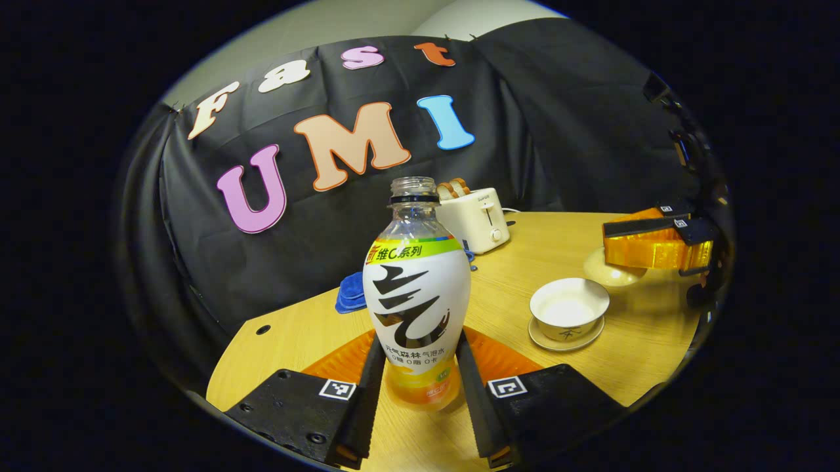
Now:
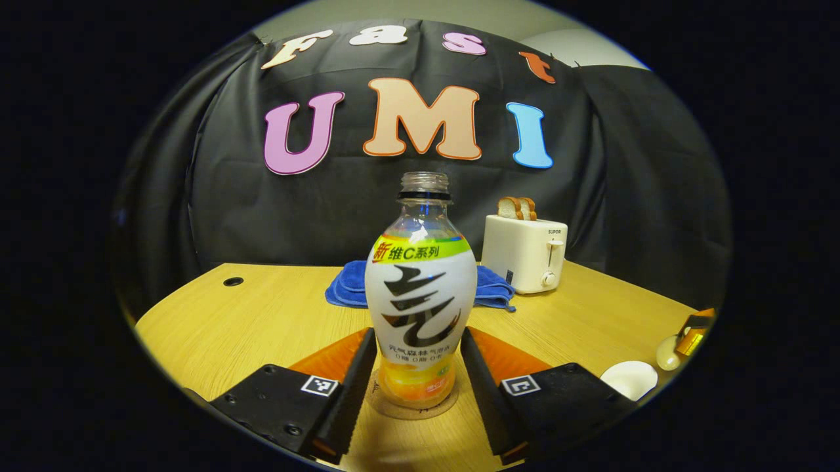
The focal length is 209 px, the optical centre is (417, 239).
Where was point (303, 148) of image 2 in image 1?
[265, 204]
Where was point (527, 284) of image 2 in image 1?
[481, 245]
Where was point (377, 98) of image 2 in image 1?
[306, 140]
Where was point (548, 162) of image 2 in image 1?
[471, 138]
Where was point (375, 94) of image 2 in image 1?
[303, 137]
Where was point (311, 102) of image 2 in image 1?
[252, 161]
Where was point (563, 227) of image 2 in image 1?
[490, 191]
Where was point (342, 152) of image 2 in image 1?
[298, 196]
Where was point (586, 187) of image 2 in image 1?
[514, 147]
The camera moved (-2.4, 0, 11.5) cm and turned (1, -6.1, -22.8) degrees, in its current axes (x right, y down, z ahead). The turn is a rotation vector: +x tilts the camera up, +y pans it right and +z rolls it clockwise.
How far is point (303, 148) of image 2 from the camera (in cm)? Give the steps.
In image 1: (265, 204)
Lens distortion: too large to triangulate
Depth by eye ≈ 48.6 cm
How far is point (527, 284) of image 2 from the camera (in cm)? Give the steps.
In image 1: (481, 245)
Lens distortion: too large to triangulate
Depth by eye ≈ 36.4 cm
